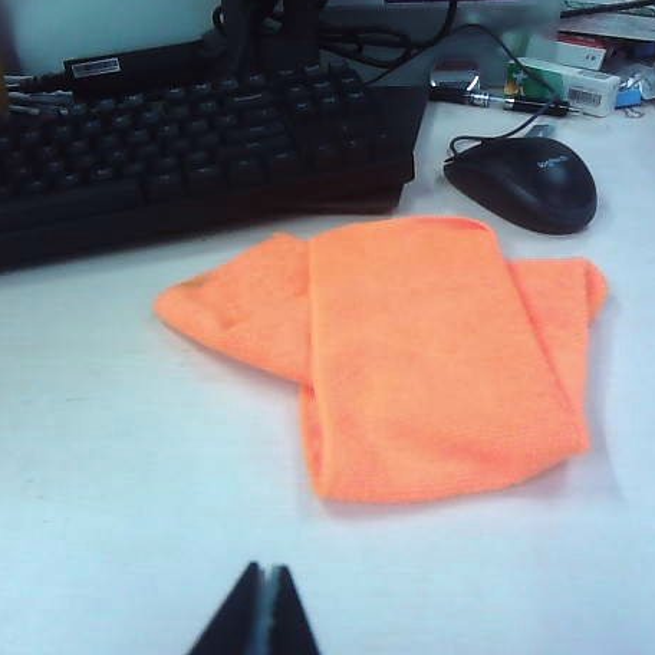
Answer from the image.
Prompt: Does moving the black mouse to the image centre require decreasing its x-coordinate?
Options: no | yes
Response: yes

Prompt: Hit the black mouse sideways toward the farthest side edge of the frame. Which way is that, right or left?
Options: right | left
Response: left

